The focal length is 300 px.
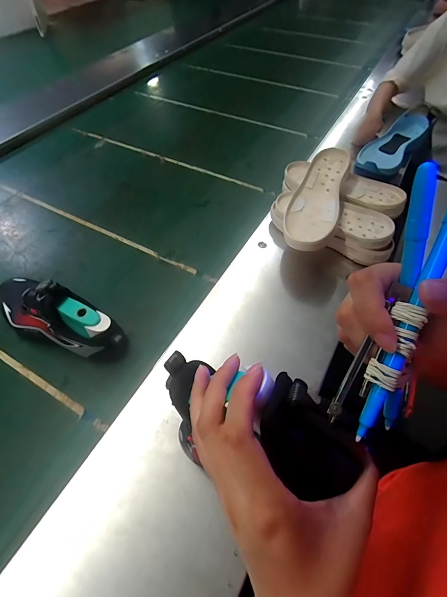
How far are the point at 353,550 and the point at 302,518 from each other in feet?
0.131

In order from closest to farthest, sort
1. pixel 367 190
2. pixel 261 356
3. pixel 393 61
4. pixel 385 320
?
1. pixel 385 320
2. pixel 261 356
3. pixel 367 190
4. pixel 393 61

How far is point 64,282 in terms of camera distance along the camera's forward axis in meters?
0.601

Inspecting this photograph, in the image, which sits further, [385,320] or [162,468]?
[162,468]

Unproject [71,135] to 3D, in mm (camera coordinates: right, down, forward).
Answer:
(-465, -496, 924)

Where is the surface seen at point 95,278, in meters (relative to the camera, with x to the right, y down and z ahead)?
(-0.258, -0.040, 0.608)

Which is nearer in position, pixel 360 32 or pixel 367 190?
pixel 367 190

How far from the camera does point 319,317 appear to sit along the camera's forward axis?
0.513 metres

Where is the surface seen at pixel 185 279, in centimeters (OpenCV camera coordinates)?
(-7.5, -3.9, 60.0)

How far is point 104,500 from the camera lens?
14.65 inches

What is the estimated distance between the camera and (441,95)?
2.884 feet

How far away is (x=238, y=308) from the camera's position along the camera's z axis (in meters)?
0.527

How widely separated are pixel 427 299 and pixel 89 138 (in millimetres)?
1025

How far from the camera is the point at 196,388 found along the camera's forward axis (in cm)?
21.0

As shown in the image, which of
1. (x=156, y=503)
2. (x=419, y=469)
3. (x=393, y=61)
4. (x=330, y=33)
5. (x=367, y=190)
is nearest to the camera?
(x=419, y=469)

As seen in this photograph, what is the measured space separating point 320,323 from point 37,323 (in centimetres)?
46.2

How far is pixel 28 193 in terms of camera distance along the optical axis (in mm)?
753

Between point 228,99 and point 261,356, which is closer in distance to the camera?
point 261,356

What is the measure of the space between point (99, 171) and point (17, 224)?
0.241 meters

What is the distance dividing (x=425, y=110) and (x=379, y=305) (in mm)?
1090

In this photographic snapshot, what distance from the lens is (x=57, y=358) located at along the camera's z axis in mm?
507

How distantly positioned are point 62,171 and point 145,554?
857mm

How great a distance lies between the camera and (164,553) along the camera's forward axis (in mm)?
339
